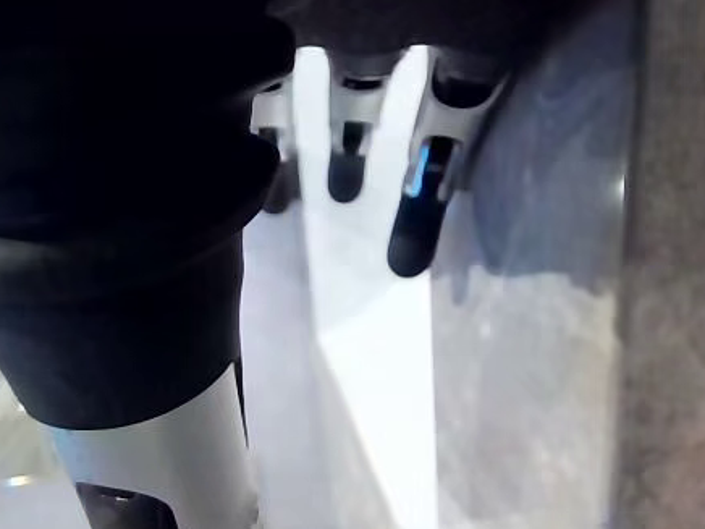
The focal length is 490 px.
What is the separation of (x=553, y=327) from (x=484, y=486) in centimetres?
7.6

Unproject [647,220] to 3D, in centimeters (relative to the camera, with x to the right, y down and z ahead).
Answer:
(4.9, -0.7, 8.3)

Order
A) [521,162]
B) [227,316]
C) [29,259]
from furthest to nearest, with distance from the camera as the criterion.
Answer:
[521,162], [227,316], [29,259]

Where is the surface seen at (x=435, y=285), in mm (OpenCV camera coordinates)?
(30, 7, 172)

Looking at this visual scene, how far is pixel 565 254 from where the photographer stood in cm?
10.0

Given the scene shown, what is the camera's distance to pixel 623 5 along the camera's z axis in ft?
0.248

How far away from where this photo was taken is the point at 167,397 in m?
0.068

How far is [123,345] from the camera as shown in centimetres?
6.1

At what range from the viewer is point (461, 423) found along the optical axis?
167 mm

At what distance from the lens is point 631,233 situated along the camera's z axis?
84mm

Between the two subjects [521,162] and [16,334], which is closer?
[16,334]

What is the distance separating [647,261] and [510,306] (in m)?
0.041

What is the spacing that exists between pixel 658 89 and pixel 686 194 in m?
0.018

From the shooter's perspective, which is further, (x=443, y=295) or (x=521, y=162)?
(x=443, y=295)

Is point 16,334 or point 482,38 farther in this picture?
point 482,38

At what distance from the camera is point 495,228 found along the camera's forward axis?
0.406 ft

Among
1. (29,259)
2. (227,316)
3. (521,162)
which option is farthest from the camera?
(521,162)

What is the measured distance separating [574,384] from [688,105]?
56mm

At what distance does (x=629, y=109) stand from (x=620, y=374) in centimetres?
4.6

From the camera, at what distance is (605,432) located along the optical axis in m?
0.097

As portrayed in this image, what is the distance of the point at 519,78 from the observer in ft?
0.323

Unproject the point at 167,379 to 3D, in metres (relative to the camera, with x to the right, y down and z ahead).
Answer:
(-0.026, 0.016, 0.067)
